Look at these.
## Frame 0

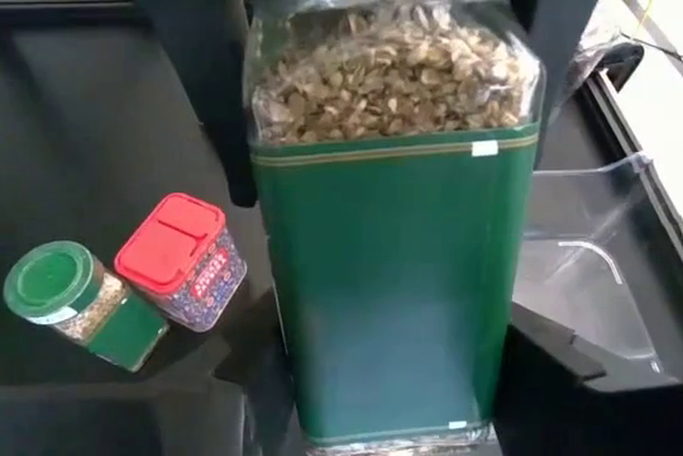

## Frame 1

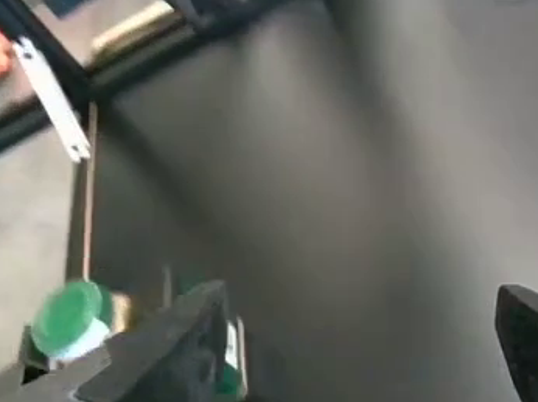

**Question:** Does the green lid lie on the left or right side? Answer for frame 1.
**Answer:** Left.

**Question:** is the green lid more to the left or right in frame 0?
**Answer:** Left.

